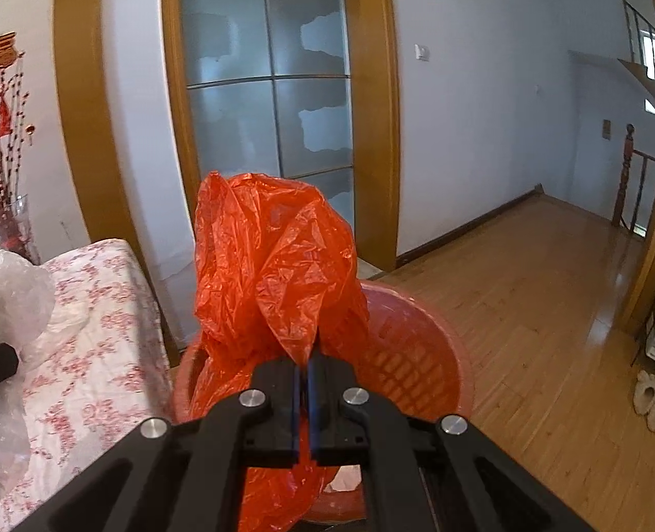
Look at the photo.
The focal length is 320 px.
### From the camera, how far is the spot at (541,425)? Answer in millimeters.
That's 858 mm.

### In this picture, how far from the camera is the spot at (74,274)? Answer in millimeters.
417 mm, roughly.

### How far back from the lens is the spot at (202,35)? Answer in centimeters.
Maybe 98.6 cm.

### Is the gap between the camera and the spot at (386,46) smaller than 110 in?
yes

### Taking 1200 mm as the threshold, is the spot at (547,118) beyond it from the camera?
yes

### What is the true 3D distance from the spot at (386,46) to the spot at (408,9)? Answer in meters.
I'd say 0.317 m.

